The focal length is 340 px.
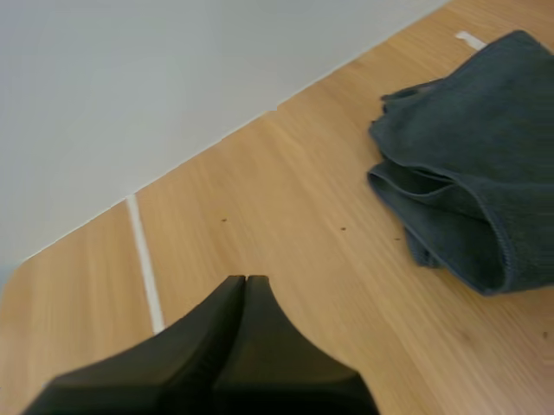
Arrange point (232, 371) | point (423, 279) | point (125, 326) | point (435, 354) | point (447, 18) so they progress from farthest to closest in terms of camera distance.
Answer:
point (447, 18), point (125, 326), point (423, 279), point (435, 354), point (232, 371)

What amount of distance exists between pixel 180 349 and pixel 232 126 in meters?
0.385

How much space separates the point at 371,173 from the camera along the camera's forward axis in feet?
1.040

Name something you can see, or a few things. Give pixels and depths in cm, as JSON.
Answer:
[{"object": "towel", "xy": [472, 190], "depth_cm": 22.5}]

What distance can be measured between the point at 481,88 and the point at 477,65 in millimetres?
25

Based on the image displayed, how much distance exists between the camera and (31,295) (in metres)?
0.415

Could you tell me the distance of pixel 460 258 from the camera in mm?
247

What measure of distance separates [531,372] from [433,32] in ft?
1.198

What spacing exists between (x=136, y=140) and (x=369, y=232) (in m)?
0.277

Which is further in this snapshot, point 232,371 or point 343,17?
point 343,17

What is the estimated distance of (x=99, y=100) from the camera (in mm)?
332

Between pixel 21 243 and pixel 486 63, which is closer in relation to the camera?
pixel 486 63

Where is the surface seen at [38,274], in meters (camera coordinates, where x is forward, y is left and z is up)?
(0.429, 0.315, -0.089)

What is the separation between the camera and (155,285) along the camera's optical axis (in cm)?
36.0

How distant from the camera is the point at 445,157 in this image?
290mm

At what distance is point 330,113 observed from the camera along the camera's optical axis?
39.3cm

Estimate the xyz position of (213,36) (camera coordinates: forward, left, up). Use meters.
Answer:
(0.332, 0.069, 0.168)

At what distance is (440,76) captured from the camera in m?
0.366
